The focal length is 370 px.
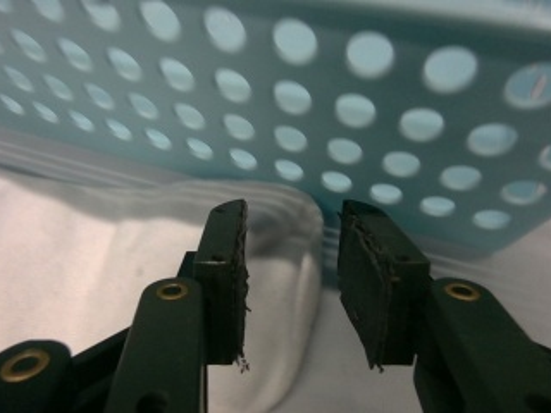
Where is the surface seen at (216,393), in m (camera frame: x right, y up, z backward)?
(-0.015, -0.046, -0.091)

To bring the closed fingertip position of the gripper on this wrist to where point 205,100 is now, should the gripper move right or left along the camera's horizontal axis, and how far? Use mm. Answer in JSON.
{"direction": "left", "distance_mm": 23}

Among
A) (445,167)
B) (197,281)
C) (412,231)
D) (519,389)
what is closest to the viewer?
(519,389)

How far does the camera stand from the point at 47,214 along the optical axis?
135 millimetres

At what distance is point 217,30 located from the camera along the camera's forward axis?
7.8 centimetres

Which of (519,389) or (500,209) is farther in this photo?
(500,209)

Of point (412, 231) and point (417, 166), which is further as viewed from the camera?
point (412, 231)

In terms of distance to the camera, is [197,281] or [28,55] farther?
[28,55]

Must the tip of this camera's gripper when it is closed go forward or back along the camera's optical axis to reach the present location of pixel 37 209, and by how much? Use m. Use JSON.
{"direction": "forward", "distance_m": 0.023}

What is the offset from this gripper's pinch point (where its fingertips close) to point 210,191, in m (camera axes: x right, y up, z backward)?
(-0.025, 0.013, -0.007)

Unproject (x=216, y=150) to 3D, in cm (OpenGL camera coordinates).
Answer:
(-1.9, 1.8, -11.9)

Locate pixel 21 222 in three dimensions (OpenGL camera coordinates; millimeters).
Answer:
(-94, -6, -133)

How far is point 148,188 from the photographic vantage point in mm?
139

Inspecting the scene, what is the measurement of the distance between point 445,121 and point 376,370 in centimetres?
7.3

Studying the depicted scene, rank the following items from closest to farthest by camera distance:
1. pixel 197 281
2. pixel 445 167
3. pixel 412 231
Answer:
pixel 197 281 < pixel 445 167 < pixel 412 231

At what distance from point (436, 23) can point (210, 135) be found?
0.221ft

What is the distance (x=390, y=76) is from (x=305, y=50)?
18mm

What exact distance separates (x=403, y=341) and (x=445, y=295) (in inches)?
0.54

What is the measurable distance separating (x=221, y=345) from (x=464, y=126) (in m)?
0.070

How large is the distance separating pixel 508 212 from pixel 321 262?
0.053 metres

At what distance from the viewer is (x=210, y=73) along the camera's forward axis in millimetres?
90

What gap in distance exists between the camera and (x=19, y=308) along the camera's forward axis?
0.103 m

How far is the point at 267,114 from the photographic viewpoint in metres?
0.097

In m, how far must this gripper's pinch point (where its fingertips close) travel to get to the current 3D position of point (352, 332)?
0.036

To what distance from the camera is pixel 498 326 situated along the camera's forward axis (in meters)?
0.063

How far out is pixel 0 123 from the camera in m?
0.147

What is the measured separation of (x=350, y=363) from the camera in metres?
0.112
